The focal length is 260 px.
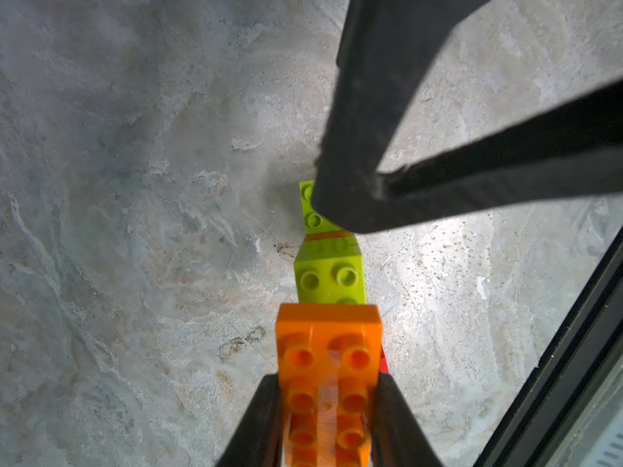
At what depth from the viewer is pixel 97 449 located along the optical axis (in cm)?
30.4

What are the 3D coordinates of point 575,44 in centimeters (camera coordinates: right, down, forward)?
(19.6, -13.1, 18.6)

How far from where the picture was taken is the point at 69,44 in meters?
0.22

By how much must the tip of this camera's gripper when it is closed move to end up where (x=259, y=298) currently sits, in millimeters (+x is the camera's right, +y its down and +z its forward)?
(-54, 6, 156)

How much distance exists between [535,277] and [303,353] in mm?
249

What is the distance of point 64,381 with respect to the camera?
0.29 m

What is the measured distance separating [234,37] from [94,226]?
0.20 meters

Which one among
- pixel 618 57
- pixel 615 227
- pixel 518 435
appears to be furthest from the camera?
pixel 518 435

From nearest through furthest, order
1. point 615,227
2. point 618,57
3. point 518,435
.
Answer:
1. point 618,57
2. point 615,227
3. point 518,435

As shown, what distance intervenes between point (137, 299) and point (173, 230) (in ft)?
0.26

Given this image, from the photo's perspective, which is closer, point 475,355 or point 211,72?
point 211,72

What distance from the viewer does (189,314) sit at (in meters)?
0.26

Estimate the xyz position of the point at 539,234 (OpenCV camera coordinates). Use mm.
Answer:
(197, 1, 216)

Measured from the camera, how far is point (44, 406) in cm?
29.7

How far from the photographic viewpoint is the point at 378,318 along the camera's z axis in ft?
0.26

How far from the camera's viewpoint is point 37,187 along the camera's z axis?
0.24 meters

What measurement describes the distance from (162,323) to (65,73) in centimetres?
21.3

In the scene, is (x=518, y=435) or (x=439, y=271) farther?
(x=518, y=435)

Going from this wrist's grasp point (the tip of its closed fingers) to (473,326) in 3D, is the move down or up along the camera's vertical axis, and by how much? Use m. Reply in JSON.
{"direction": "down", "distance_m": 0.030}

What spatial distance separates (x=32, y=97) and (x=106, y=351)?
22.3 centimetres

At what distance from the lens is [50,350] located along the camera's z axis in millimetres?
281

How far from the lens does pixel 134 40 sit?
21.4cm

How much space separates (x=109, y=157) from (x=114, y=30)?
0.09 m

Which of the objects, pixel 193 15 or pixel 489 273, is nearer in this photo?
pixel 193 15

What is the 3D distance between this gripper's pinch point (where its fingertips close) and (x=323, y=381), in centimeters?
1.6

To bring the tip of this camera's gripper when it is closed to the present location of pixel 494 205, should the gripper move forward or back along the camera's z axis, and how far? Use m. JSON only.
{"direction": "back", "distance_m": 0.039}

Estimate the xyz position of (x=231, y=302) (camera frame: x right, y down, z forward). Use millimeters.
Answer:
(-76, 62, 253)
